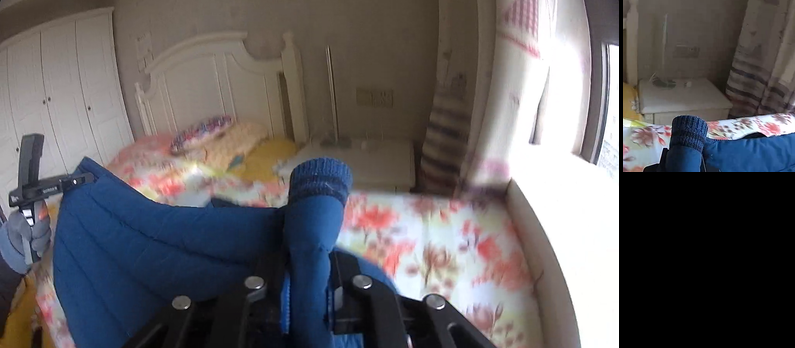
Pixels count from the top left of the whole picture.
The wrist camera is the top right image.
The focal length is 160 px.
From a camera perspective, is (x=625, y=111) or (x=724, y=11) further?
(x=724, y=11)

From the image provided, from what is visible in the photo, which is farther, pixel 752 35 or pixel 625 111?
pixel 752 35

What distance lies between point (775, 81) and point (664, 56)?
710 mm

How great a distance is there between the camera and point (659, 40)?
1.014m

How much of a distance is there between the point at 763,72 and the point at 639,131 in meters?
0.793

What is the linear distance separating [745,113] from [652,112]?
1.995ft

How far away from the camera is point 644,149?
35.4 cm

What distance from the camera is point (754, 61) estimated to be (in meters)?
0.981

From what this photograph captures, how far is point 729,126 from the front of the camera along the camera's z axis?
1.673 feet

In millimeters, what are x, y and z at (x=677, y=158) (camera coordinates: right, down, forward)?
(-17, 40, 84)

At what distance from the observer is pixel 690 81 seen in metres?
1.143

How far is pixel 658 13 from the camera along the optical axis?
940mm

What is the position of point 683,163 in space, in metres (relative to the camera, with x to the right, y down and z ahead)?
(-0.013, 0.042, 0.082)

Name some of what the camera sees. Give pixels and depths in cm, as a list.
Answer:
- striped curtain (774, 56): 87.9 cm
- knit cuff (688, 132): 9.8 cm
- white nightstand (681, 99): 91.0 cm

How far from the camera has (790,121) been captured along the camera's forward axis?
2.040 feet

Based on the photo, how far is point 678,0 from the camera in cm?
95.9

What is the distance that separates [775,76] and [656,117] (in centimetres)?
66.5

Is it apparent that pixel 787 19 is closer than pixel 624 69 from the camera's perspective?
Yes
